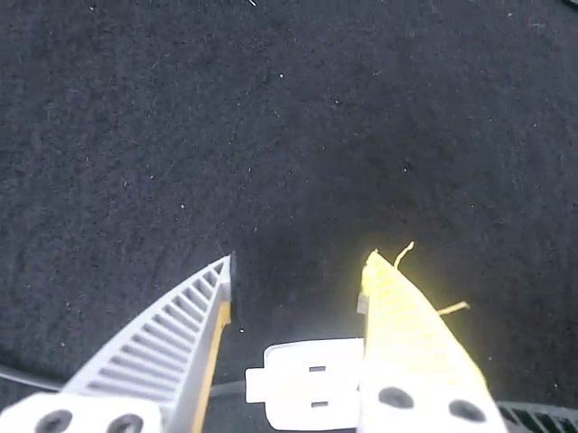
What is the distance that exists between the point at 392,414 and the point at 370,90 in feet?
0.536

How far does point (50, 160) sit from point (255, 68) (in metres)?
0.097

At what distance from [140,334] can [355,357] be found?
0.086 meters

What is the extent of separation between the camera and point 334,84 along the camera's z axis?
20.0 centimetres

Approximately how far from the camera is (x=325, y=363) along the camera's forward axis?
14.9 cm

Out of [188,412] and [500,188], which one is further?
[500,188]

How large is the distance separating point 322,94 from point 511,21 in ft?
0.410

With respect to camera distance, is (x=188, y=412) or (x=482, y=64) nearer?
(x=188, y=412)

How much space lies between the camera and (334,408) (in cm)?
14.9

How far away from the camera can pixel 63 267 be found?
158 mm

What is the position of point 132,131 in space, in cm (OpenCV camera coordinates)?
(-6.2, -3.4, 17.5)

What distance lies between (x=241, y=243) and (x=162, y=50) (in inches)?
3.74

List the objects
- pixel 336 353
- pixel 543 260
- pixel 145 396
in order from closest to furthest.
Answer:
1. pixel 145 396
2. pixel 336 353
3. pixel 543 260

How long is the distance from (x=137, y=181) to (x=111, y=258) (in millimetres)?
33

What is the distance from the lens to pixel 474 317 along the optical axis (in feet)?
0.607

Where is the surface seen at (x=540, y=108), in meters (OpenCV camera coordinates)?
(0.140, -0.054, 0.220)

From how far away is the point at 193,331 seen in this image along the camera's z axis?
9.3cm

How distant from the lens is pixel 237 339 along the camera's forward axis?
0.165 m

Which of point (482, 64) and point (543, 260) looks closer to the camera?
point (543, 260)

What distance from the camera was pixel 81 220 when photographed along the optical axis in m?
0.163

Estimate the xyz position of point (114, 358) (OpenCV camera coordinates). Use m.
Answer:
(-0.033, 0.030, 0.083)

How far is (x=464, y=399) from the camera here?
75 mm

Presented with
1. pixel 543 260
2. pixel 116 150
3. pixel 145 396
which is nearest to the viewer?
pixel 145 396
